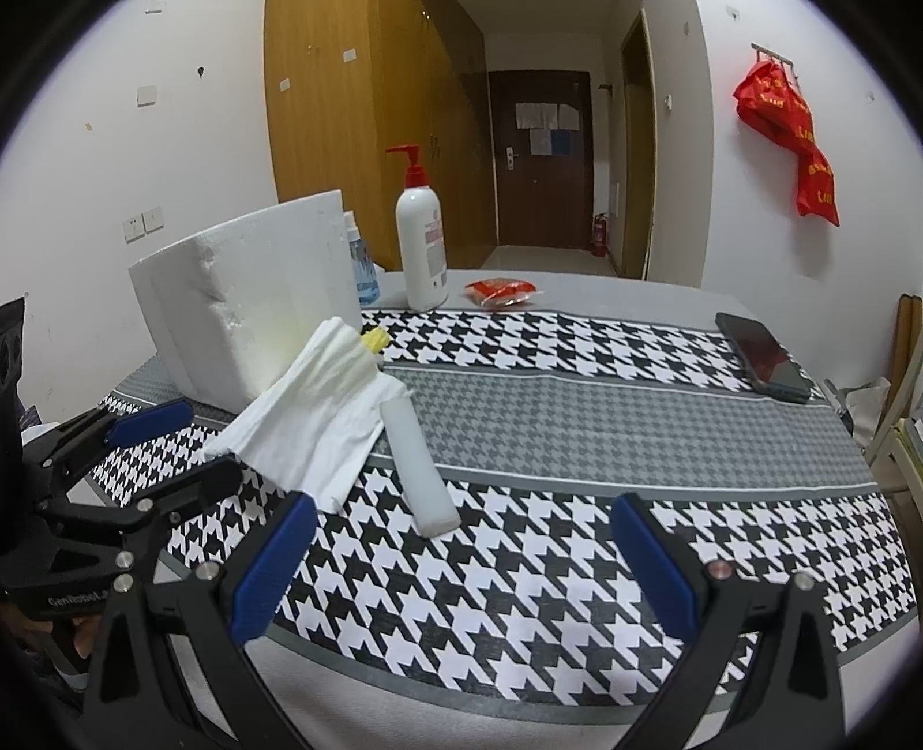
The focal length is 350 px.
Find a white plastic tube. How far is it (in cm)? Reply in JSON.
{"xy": [427, 498], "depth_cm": 18.4}
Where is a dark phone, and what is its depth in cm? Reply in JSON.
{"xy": [742, 334], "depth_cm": 30.1}
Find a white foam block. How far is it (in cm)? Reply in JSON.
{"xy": [232, 300], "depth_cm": 20.8}
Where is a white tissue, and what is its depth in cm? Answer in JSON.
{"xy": [312, 431], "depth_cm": 20.3}
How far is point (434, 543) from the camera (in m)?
0.171
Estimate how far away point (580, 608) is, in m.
0.133
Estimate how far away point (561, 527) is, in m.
0.172
